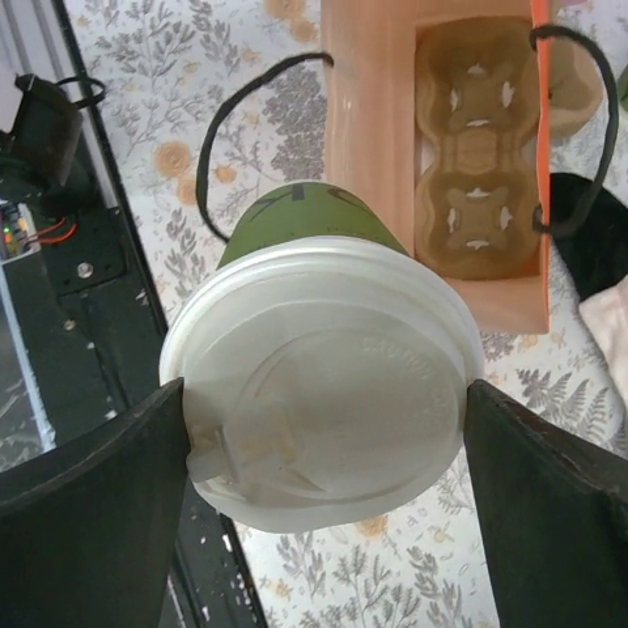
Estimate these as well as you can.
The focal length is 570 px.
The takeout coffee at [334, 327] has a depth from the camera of 13 cm.
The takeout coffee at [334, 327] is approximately 8 cm in width.
